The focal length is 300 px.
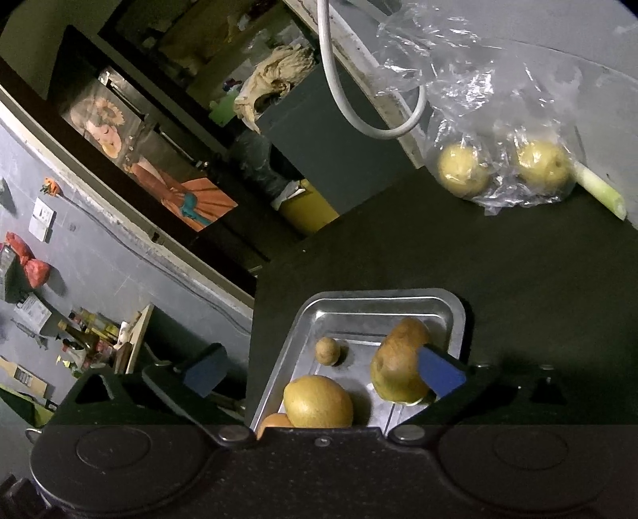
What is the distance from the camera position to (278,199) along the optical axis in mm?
1630

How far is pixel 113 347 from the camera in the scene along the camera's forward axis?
871mm

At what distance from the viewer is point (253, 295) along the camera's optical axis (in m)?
1.034

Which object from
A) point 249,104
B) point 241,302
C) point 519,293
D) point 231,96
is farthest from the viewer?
point 231,96

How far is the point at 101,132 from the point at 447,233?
1.870 metres

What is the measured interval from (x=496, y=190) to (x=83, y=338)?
132.6 centimetres

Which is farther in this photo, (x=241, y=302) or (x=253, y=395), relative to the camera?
(x=241, y=302)

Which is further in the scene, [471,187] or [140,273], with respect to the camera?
[140,273]

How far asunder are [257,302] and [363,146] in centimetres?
77.6

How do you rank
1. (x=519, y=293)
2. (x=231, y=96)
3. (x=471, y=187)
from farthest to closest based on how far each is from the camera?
(x=231, y=96)
(x=471, y=187)
(x=519, y=293)

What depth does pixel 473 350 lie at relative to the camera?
0.219 meters

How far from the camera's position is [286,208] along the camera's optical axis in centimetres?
164.5

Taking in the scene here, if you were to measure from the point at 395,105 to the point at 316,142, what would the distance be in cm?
47.0

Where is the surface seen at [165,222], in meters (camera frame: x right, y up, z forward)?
(-0.488, 0.163, 0.826)

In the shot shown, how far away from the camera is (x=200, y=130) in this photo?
150.3 centimetres

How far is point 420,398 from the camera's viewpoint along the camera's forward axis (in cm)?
20.4

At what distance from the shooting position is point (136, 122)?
1.169 meters

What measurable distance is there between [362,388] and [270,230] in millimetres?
1503

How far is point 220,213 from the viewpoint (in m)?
1.656

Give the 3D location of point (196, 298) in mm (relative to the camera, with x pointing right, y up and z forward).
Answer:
(-417, -76, 921)

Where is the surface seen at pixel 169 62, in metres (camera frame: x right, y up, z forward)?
(-0.943, 1.305, 1.308)

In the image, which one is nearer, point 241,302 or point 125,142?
point 241,302

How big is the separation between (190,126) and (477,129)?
1.714 metres
